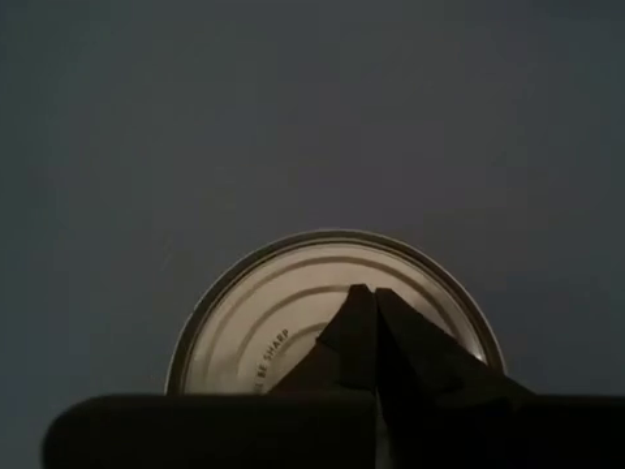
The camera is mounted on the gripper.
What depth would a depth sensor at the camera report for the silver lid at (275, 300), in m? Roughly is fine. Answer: 0.12m
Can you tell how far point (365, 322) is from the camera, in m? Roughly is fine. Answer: 0.08m
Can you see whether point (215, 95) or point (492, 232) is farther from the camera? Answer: Point (215, 95)
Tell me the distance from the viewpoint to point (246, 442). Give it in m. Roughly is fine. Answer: 0.04m
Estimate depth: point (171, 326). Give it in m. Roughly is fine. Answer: 0.15m
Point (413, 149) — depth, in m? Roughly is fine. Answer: 0.15m
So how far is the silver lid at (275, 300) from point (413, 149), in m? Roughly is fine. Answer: 0.07m
